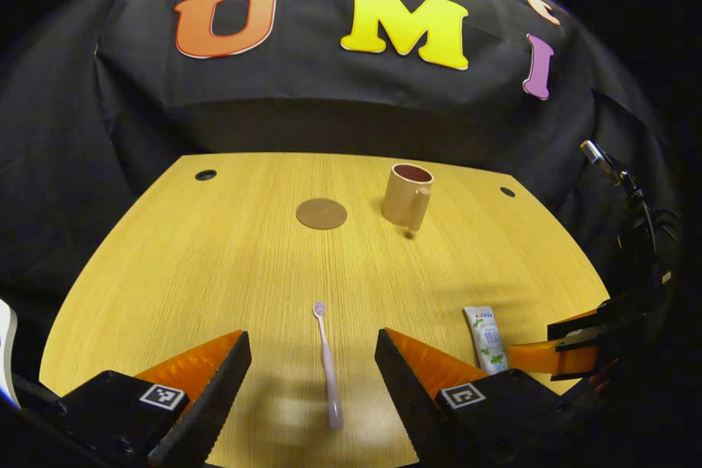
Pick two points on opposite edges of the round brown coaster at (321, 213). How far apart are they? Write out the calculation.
Physical span ≈ 8.1 cm
Edge pixels: (295, 213), (347, 213)
Span in pixels = 347 − 295 = 52 px
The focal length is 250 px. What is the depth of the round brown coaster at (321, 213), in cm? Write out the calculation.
Depth = focal length × physical span / span in pixels = 250 × 8.1 / 52 = 38.9 cm
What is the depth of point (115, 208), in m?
0.656
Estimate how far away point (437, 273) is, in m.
0.302
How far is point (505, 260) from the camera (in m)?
0.320
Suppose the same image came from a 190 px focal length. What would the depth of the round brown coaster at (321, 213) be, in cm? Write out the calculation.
Depth = focal length × physical span / span in pixels = 190 × 8.1 / 52 = 29.6 cm
